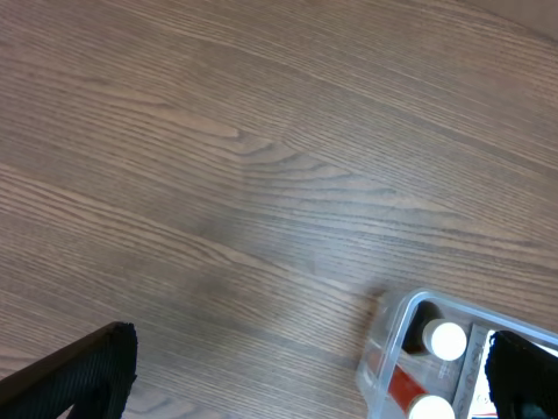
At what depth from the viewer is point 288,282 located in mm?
404

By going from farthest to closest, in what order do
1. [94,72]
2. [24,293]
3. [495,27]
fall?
[495,27] > [94,72] > [24,293]

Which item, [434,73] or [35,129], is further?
[434,73]

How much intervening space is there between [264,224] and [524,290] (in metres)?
0.31

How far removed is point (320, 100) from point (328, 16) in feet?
0.34

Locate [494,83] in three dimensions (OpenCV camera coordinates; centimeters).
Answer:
(26.4, -15.5, 43.8)

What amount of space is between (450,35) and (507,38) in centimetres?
7.6

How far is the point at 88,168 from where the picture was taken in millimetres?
407

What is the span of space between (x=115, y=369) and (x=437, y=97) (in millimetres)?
445

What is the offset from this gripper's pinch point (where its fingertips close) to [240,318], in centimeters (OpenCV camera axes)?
(-4.7, 7.9, 30.3)

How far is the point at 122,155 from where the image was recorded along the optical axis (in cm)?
41.0

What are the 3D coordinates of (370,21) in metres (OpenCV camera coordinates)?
(0.109, -0.223, 0.438)

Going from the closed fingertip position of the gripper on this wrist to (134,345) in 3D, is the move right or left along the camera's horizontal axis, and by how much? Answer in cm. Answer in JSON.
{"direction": "left", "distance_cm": 4.4}

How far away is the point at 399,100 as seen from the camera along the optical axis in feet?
1.41

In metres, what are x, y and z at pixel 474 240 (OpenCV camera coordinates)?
(0.227, 0.036, 0.418)

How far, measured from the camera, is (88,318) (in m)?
0.39

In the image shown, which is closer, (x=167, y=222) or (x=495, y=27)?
(x=167, y=222)

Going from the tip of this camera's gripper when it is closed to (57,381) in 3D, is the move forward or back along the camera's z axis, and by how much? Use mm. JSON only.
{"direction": "back", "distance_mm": 24}

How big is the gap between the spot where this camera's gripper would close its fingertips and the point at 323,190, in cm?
32.8

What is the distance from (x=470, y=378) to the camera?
1.289 ft

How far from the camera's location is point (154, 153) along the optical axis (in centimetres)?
41.1

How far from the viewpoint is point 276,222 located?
410 mm

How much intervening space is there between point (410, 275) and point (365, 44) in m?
0.27

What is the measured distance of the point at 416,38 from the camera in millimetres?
439

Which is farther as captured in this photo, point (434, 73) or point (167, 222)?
point (434, 73)

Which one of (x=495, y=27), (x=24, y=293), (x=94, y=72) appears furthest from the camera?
(x=495, y=27)

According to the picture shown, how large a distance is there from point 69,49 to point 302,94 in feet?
0.83
